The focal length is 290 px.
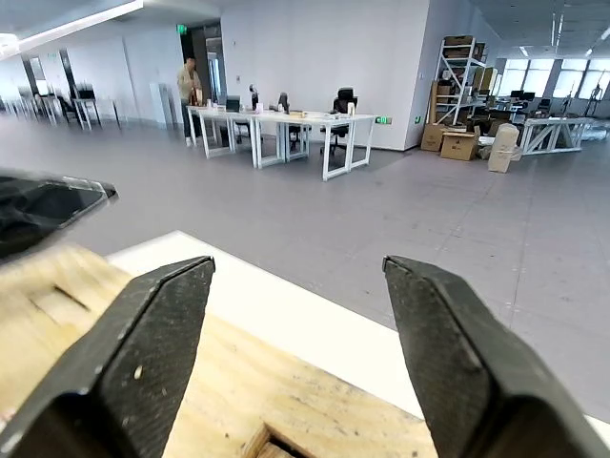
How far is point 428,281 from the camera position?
0.223 ft

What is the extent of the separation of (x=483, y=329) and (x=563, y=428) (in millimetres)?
22

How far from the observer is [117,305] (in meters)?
0.06

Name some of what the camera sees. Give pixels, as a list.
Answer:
- board [253, 401]

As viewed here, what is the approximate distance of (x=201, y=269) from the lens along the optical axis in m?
0.09

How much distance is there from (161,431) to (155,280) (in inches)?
1.67

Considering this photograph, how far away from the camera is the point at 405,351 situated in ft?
0.27

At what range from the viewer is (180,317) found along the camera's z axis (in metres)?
0.07

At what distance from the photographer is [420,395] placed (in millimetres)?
74

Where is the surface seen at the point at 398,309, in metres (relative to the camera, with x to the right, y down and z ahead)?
(0.029, 0.018, 0.085)

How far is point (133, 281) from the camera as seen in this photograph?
2.85 inches

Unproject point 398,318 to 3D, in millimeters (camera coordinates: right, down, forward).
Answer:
(29, 21, 86)

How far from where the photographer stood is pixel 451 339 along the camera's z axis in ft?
0.21
